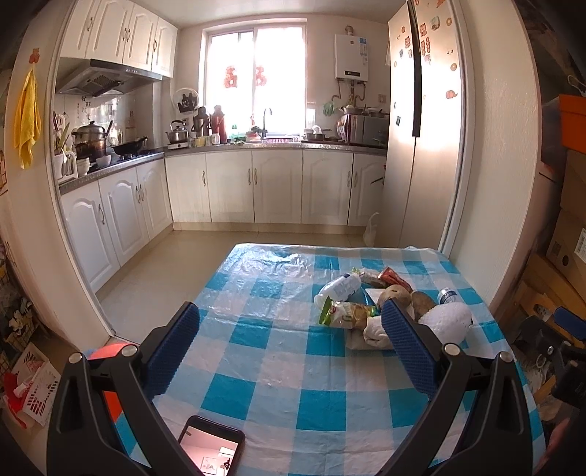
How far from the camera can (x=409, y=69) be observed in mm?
796

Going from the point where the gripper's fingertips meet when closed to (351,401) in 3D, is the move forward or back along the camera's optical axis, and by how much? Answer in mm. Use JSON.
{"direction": "forward", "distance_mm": 77}

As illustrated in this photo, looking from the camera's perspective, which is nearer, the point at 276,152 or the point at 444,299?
the point at 444,299

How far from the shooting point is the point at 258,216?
1.921 m

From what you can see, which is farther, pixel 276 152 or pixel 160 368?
pixel 276 152

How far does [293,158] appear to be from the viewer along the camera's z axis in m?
1.689

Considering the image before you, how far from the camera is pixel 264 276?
17.62 inches

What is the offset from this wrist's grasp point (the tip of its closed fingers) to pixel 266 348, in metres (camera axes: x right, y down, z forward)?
(-0.032, 0.118, 0.158)

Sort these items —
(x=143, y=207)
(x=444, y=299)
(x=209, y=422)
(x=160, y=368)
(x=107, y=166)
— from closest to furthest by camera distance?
(x=160, y=368) < (x=209, y=422) < (x=444, y=299) < (x=107, y=166) < (x=143, y=207)

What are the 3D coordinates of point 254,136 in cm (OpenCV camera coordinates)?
(-34.2, -99.2, 200.1)

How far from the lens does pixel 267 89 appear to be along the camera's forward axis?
6.165 ft

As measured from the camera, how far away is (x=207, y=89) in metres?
1.880

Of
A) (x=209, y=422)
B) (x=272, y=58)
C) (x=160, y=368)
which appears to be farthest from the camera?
(x=272, y=58)

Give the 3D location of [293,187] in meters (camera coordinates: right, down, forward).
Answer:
(0.026, -0.418, 1.794)

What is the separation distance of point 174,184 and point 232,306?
6.036ft

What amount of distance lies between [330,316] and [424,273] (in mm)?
303

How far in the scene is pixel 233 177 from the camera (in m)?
1.773

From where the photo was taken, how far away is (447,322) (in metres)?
0.240

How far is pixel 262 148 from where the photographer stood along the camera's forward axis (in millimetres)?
1662

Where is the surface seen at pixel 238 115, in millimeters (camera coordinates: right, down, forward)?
(-529, -1262, 2005)

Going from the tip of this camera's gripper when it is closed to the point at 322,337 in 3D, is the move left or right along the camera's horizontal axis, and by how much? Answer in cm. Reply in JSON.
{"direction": "right", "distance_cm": 4.9}

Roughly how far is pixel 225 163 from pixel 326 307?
5.516ft

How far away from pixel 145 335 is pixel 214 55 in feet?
8.535

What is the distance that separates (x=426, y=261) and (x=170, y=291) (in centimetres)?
133.9

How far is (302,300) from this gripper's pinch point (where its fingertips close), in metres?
0.267

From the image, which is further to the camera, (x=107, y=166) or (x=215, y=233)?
(x=215, y=233)

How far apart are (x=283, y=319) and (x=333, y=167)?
5.140 ft
